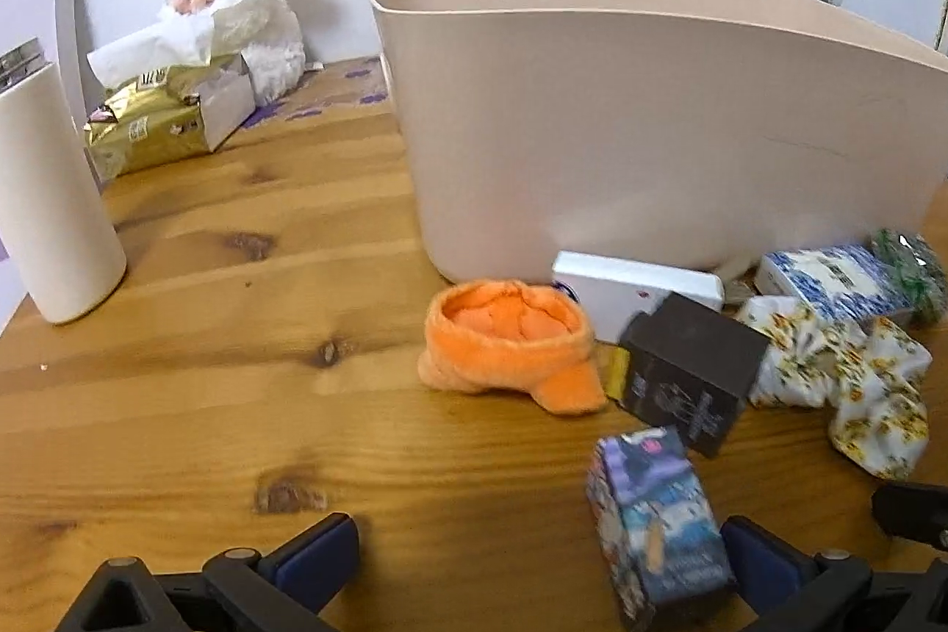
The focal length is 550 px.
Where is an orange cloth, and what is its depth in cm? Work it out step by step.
Position in the image: (514, 345)
Endpoints: (425, 322), (596, 359)
Size in the image = sqrt((596 - 425)**2 + (359 - 322)**2) = 175 px
Real size ~ 5.6 cm
Distance = focal length * real size / size in the image = 550 * 5.6 / 175 = 17.6 cm
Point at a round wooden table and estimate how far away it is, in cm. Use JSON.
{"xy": [195, 381], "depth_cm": 19.1}
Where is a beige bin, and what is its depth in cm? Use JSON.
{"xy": [672, 131], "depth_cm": 16.6}
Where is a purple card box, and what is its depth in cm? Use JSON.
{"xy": [658, 528], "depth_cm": 13.1}
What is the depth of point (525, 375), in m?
0.169
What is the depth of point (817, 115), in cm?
17.0
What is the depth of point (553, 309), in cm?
18.8
